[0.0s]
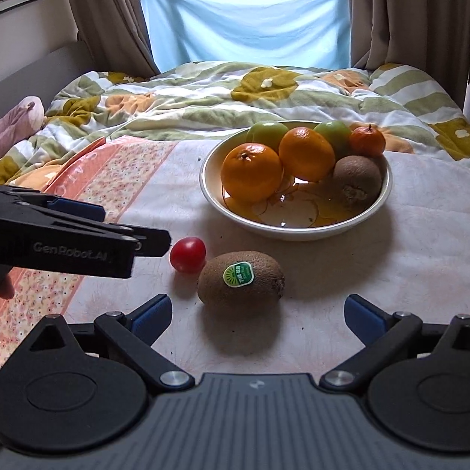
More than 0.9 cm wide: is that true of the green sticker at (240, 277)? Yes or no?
yes
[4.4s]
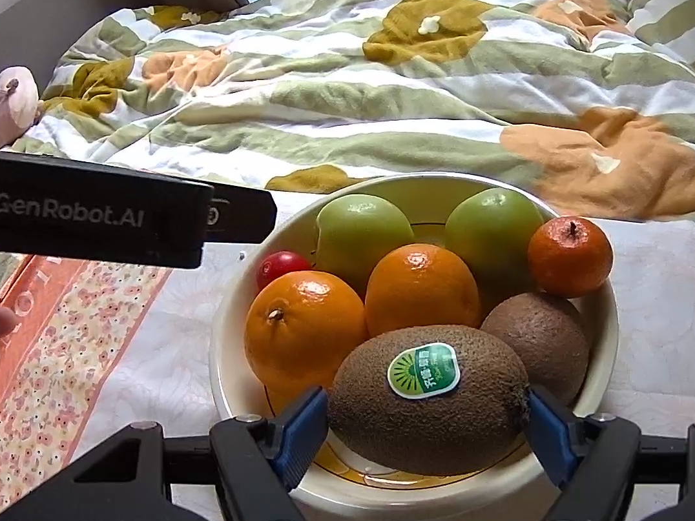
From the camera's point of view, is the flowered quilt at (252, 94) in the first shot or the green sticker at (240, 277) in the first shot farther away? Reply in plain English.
Measured from the camera, the farther of the green sticker at (240, 277) in the first shot and the flowered quilt at (252, 94) in the first shot is the flowered quilt.
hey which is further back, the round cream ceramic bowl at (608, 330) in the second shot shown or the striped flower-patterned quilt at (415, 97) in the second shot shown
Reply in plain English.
Of the round cream ceramic bowl at (608, 330) in the second shot shown and the striped flower-patterned quilt at (415, 97) in the second shot shown, the one with the larger depth is the striped flower-patterned quilt.
